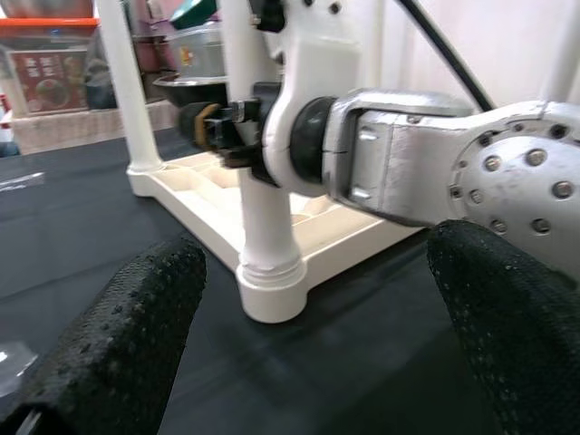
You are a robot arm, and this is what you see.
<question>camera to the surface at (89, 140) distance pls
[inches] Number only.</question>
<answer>44.7</answer>
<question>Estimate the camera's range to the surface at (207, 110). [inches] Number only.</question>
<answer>9.0</answer>
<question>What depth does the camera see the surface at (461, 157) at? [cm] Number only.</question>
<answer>13.4</answer>
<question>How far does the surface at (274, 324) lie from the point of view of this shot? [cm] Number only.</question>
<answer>27.0</answer>
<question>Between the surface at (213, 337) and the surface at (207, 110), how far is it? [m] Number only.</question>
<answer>0.157</answer>
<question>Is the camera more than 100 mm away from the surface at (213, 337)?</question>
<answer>yes</answer>
